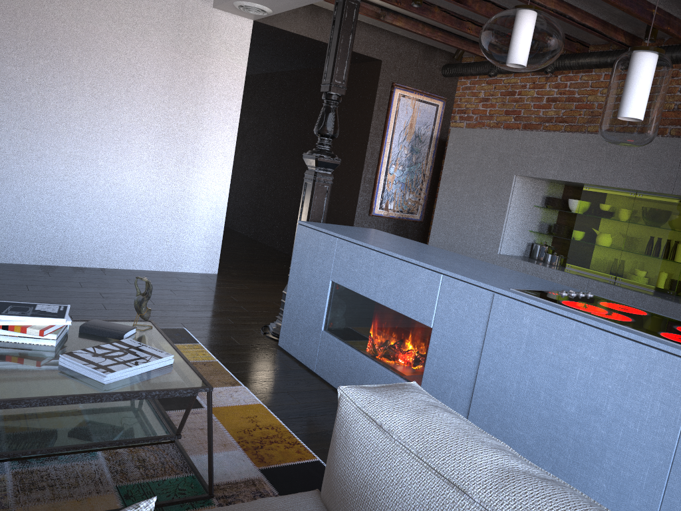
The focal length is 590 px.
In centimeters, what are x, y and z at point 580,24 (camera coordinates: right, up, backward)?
(187, 183, -460)

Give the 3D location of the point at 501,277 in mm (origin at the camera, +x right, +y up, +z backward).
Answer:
(737, -81, -2695)

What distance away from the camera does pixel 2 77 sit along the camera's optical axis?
4.52 m

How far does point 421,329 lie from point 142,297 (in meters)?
1.24

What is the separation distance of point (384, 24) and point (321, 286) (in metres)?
3.70

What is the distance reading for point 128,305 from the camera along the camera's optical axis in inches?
165

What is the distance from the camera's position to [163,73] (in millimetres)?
5136

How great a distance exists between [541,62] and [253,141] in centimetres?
681

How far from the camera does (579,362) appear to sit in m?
2.02

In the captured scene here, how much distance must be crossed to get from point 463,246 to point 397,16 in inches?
88.3

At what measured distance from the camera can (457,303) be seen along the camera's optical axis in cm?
253

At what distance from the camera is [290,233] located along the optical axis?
775cm

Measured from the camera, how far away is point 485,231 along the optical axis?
17.9 ft

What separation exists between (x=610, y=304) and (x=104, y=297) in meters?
3.41

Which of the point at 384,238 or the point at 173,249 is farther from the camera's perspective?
the point at 173,249

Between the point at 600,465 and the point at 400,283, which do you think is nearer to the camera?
the point at 600,465

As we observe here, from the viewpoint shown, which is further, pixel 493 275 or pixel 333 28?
pixel 333 28

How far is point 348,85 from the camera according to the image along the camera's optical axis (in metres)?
6.81

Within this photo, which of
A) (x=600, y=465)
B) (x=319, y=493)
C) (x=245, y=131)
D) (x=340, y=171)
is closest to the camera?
(x=319, y=493)

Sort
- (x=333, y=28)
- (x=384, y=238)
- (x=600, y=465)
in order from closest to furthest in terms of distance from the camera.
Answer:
(x=600, y=465) < (x=384, y=238) < (x=333, y=28)

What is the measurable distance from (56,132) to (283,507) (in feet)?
14.2

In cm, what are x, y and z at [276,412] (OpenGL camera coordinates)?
(-31, -74, -285)

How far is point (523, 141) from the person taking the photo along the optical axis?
516 centimetres
